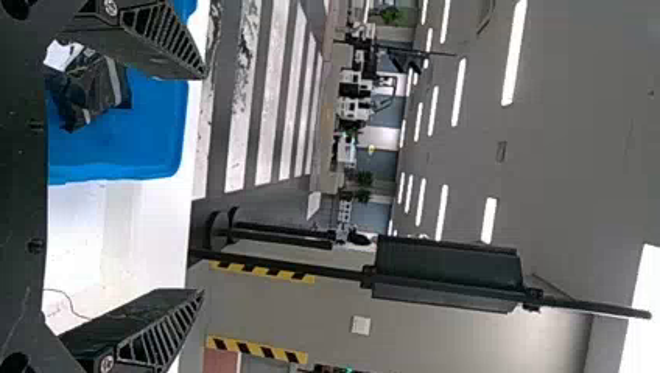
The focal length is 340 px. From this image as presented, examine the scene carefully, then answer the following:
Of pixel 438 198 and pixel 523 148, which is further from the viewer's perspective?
pixel 438 198

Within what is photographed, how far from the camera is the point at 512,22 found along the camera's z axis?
13.529ft

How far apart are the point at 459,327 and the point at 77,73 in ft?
8.254

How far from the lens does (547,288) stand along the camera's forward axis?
8.856ft

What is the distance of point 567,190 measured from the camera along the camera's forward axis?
268.9 cm

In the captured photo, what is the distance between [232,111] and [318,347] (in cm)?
184.6

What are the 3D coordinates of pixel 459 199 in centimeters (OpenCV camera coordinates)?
(210.0, 24.7, 547.1)

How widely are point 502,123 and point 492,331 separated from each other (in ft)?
8.990

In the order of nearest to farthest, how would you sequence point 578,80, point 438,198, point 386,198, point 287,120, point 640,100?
point 640,100
point 578,80
point 287,120
point 438,198
point 386,198

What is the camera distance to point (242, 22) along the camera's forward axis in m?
2.519

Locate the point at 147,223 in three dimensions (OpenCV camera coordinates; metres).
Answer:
(-0.272, 0.057, 0.497)

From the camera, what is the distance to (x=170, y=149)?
39.1 centimetres

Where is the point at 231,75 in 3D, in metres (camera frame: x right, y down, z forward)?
(-0.723, -0.796, 2.441)

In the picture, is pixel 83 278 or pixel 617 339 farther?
pixel 617 339

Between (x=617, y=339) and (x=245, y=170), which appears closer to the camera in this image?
(x=617, y=339)

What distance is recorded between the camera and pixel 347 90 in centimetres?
918.5

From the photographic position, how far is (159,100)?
1.287ft

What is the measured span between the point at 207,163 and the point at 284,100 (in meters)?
1.945

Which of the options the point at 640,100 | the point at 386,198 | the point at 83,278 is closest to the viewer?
the point at 83,278

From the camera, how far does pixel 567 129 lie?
2760 millimetres

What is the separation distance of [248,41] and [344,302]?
2.152 m

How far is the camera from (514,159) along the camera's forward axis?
367.5 cm

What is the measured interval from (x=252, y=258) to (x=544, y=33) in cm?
353.0
